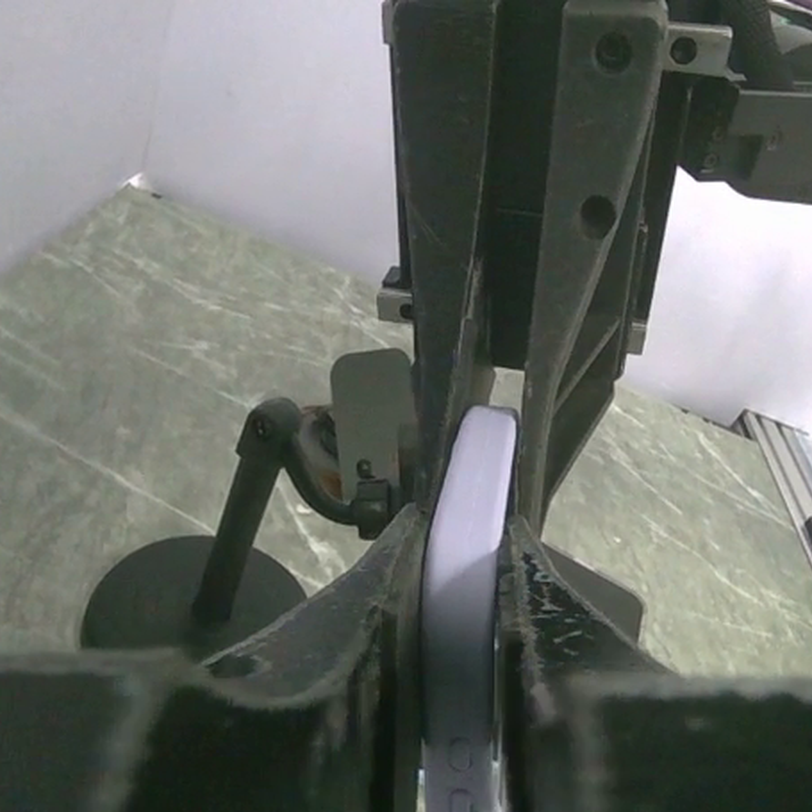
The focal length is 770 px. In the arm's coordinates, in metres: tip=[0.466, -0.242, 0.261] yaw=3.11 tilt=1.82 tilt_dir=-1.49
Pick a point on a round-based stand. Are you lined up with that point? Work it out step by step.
Round-based stand: at (147, 589)
Spot straight below the gripper: (468, 523)
Offset right in the picture ≈ -0.086 m
Offset up in the picture ≈ 0.154 m (measured in the arm's xy plane; from this camera angle, the point appears below the landing spot)
Picture right, in the arm's axes = (cos(yaw), sin(yaw)) = (cos(3.11), sin(3.11)) = (-1.000, 0.032)
Picture up, in the arm's axes = (-sin(yaw), cos(yaw)) = (-0.032, -1.000)
Move = offset right × picture right + offset up × picture up = -0.086 × (-1.000, 0.032) + 0.154 × (-0.032, -1.000) = (0.081, -0.157) m
New position = tip + move = (0.466, -0.242) + (0.081, -0.157) = (0.547, -0.399) m
Length of the move = √(0.081² + (-0.157)²) = 0.177 m
Lined up (within 0.02 m)? 0.177 ≥ 0.02, so no
